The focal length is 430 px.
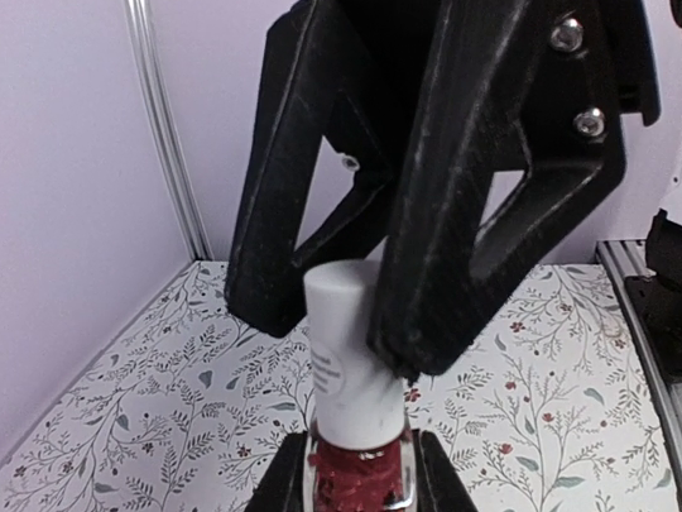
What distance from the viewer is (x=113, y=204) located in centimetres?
63.3

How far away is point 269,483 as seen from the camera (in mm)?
70

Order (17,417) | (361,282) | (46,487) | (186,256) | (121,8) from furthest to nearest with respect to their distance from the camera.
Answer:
(186,256) → (121,8) → (17,417) → (46,487) → (361,282)

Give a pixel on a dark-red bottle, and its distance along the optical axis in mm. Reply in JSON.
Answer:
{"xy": [360, 482], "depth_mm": 68}

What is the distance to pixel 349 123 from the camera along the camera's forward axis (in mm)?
96

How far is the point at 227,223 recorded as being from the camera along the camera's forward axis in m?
0.799

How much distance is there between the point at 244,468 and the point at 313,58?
39.3cm

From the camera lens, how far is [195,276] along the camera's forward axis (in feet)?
2.417

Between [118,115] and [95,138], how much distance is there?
0.067 meters

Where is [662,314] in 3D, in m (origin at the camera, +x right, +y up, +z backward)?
(0.372, -0.073, -0.402)

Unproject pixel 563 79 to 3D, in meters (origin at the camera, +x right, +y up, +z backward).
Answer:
(0.045, 0.035, -0.073)

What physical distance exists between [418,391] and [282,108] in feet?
1.326

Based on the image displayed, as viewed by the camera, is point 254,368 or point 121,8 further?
point 121,8

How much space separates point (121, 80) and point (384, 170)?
705 millimetres

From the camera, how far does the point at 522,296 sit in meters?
0.539

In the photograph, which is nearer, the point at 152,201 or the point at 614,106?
the point at 614,106

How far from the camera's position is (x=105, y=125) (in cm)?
60.6

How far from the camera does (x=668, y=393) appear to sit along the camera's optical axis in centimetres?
34.0

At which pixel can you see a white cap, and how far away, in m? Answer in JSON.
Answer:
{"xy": [350, 365], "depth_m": 0.066}
